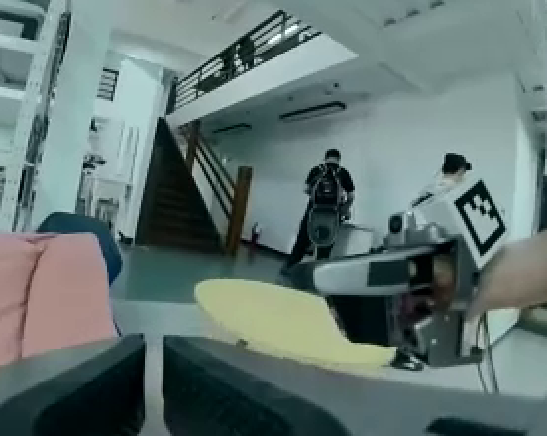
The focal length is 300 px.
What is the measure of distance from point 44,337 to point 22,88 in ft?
4.82

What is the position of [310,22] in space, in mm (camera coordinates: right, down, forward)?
(412, -1632, 2377)

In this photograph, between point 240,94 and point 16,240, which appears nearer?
point 16,240

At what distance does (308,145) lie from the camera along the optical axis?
4.80 metres

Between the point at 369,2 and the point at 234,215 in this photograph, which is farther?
the point at 234,215

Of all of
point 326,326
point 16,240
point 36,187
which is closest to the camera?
point 16,240

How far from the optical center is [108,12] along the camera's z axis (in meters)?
1.22

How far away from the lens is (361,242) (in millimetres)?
3744

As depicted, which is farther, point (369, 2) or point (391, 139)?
point (391, 139)

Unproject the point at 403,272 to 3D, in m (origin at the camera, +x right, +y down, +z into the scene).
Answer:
(0.102, 0.042, 0.245)

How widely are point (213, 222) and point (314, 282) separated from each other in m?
4.65

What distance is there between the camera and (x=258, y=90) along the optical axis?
4146mm

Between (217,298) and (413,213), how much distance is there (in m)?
0.66

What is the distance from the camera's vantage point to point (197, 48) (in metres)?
6.57

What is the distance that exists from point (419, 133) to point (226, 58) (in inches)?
142.24

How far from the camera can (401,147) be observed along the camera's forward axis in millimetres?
3783

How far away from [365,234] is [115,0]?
341.9 cm

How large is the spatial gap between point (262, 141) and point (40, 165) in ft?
15.25

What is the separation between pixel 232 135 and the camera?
238.62 inches

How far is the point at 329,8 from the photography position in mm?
2318

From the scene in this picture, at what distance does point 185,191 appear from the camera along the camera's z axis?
4.78 metres

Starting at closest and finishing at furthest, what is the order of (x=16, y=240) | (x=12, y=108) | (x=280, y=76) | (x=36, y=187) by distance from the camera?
(x=16, y=240) → (x=36, y=187) → (x=280, y=76) → (x=12, y=108)

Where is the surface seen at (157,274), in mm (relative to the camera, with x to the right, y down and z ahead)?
(-974, 512, 2457)
